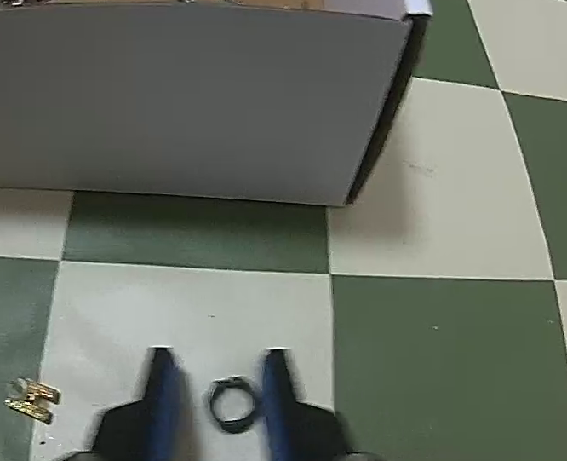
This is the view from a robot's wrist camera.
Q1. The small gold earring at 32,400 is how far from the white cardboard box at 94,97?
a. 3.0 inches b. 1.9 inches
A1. a

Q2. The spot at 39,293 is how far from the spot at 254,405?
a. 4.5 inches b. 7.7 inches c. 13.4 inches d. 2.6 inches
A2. d

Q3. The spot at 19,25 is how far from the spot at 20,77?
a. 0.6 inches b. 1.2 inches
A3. a

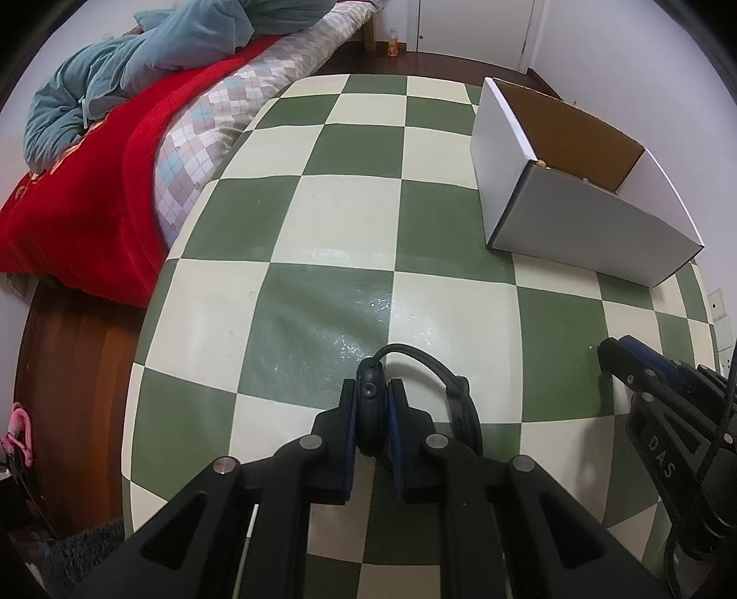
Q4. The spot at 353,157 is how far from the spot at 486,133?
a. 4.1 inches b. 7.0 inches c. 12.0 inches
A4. a

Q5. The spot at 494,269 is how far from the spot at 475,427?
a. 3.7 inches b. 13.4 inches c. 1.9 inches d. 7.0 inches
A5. a

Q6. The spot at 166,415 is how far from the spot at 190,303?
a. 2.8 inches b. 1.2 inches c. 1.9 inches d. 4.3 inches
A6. a

